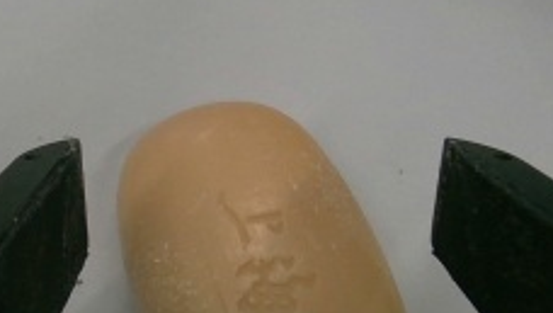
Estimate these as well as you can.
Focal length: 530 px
Say the depth of the soap bar near [265, 272]. Give it in inches. Answer in a sentence.
It's about 5in away.
What's the z-distance of pixel [520, 18] from the camera? Give it in inches. Tell me briefly.
8in from the camera.
Which one is more in the foreground, pixel [343, 42] or pixel [76, 180]? Tell me briefly.
pixel [76, 180]
what depth is pixel [282, 222] at
Give it in inches. Answer in a sentence.
The camera is 5in from pixel [282, 222].
Measured from the camera, is pixel [493, 272] farther than pixel [268, 173]? (yes/no)
no
dist the soap bar near [265, 272] to pixel [520, 18]? Give it in inches. Answer in a sentence.
That's roughly 5in.
What's the range from the camera to pixel [98, 292]? Give it in inches. Answer in a sentence.
Its depth is about 5in.
